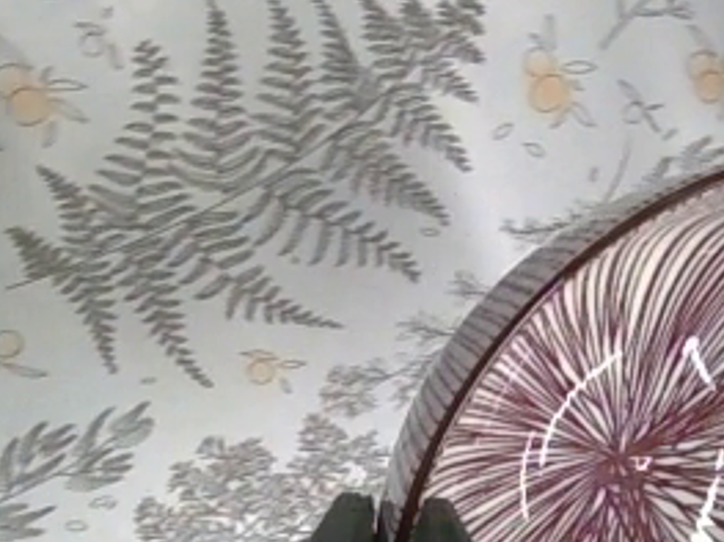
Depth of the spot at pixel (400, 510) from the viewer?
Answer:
12.8 cm
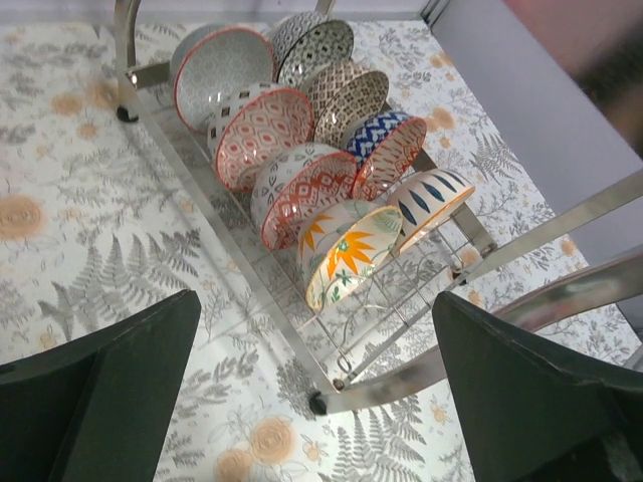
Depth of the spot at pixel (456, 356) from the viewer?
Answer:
12.3 cm
